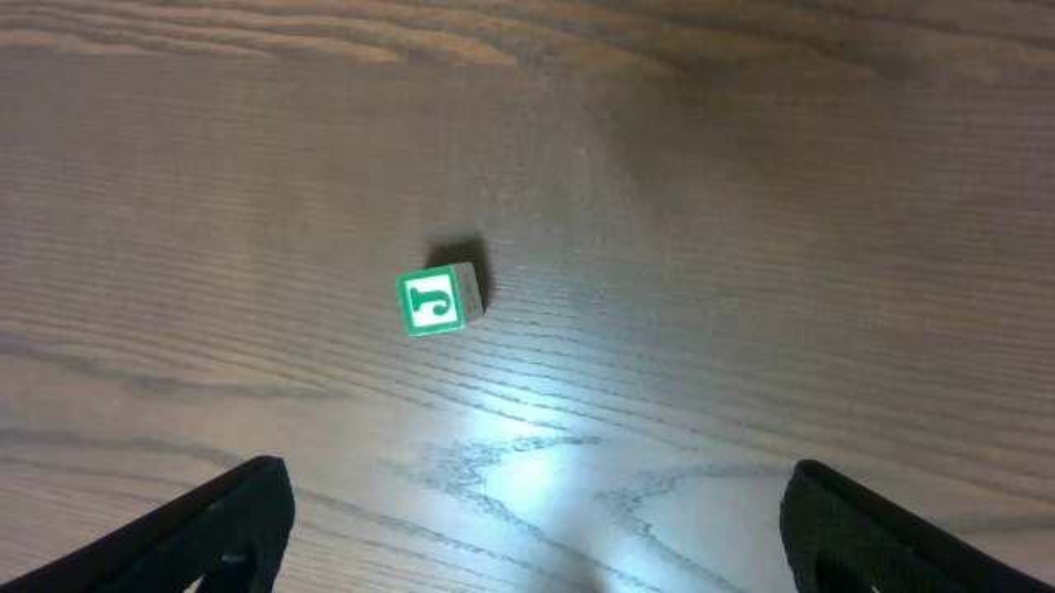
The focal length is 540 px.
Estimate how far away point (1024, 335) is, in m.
0.23
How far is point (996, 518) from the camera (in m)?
0.24
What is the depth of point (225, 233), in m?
0.30
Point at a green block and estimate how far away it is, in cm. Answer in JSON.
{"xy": [437, 289], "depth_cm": 24.5}
